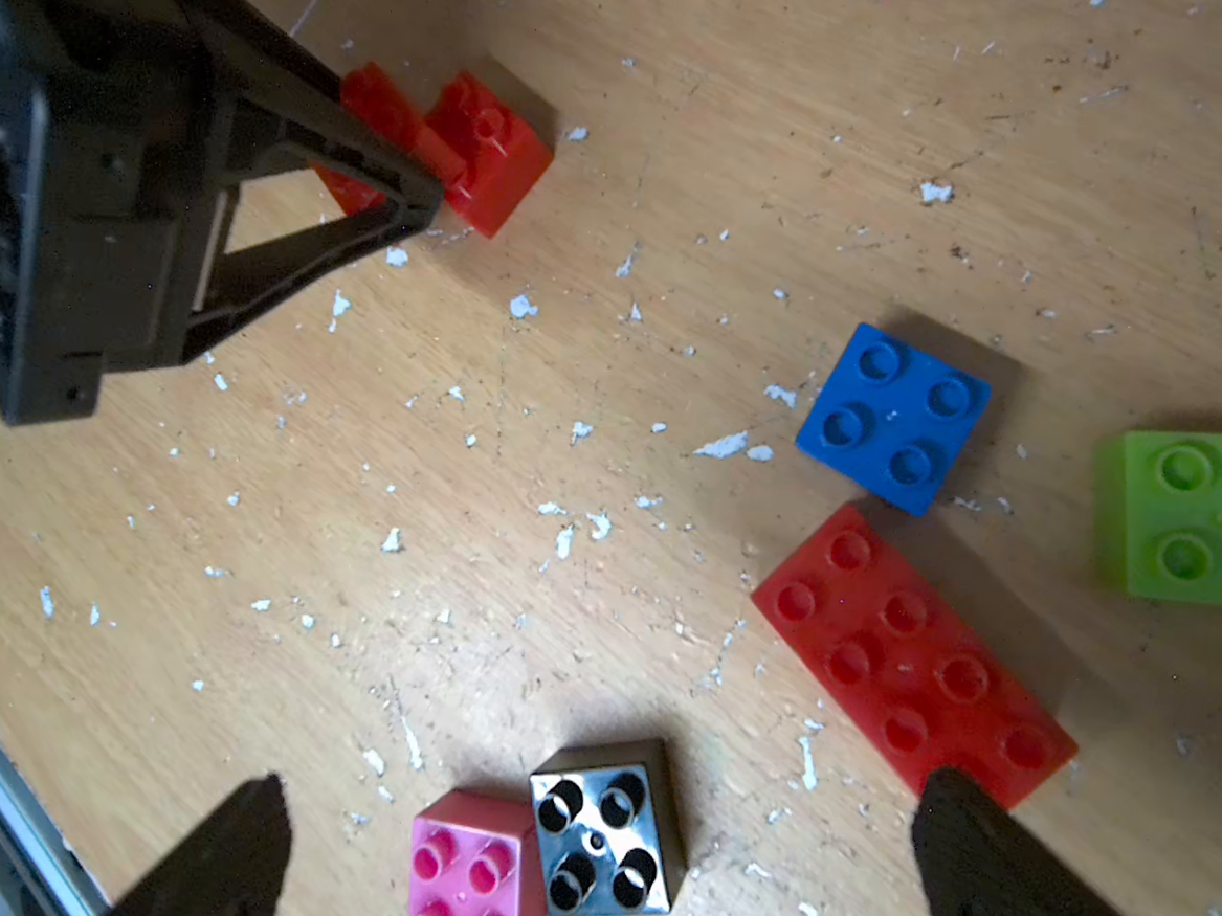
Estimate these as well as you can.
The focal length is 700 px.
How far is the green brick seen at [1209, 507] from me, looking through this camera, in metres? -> That's 0.139 metres.
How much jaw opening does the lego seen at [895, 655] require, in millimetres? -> Probably around 31 millimetres.
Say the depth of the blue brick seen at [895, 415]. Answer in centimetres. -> Somewhere near 15.9 centimetres.
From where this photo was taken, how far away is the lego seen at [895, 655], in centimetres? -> Maybe 15.4 centimetres.
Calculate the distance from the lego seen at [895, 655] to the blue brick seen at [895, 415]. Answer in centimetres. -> Close to 4.9 centimetres.
